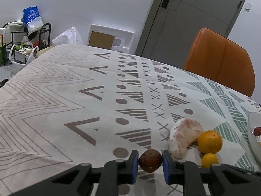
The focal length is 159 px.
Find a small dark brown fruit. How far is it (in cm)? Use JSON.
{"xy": [150, 160], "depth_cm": 13.5}
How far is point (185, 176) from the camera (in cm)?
8.3
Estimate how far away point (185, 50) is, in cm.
157.4
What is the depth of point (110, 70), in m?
0.322
